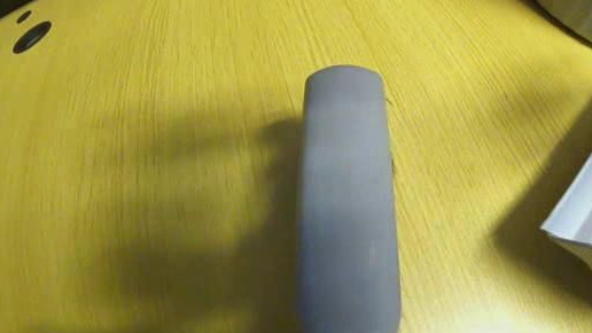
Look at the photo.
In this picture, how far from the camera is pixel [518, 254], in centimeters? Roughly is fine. 17 cm from the camera.
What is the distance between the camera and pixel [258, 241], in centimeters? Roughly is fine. Roughly 19 cm.
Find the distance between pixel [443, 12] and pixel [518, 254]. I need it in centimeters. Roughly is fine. Looks like 22 cm.
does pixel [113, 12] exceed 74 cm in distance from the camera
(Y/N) N
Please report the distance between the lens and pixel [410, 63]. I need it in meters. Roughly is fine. About 0.24 m.
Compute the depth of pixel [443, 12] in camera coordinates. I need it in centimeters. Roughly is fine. Depth: 26 cm.
